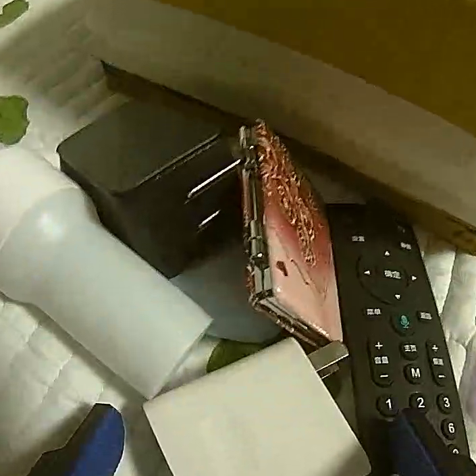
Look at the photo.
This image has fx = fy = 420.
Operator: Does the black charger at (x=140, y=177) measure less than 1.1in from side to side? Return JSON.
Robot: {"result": false}
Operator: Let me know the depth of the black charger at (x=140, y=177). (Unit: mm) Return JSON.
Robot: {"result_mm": 108}
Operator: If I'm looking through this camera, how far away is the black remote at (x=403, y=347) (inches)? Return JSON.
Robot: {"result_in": 5.2}
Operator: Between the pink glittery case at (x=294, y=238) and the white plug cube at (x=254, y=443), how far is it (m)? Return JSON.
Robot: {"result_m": 0.060}
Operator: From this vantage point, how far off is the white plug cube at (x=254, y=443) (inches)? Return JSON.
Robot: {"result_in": 4.3}
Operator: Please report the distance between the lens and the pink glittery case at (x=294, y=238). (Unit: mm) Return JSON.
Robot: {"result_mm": 122}
